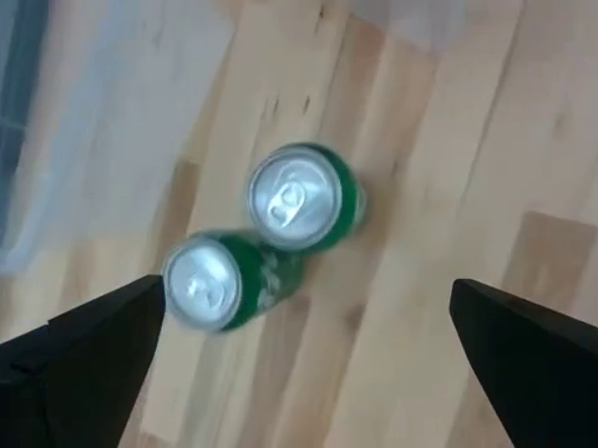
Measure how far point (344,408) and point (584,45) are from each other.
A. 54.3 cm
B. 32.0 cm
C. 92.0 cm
B.
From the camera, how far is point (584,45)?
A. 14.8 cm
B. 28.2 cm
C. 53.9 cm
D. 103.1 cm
B.
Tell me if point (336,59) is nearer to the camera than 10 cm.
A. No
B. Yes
A.
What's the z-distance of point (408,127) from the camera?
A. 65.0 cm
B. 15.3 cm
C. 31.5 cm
C.
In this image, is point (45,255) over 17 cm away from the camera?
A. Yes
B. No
A.
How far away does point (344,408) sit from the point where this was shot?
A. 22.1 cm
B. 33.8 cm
B.
